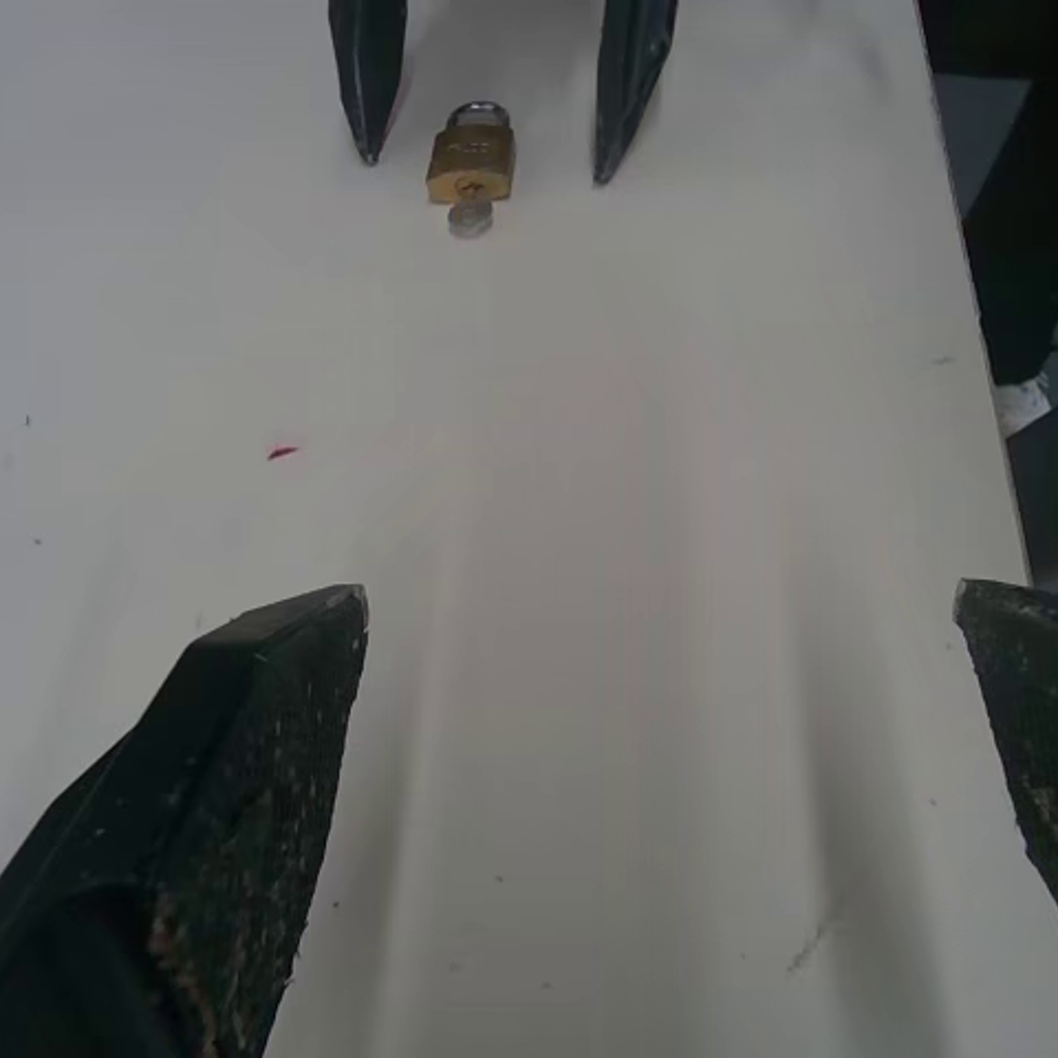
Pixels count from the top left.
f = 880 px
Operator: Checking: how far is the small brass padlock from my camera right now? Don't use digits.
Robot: twenty-four centimetres
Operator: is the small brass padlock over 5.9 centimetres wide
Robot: no
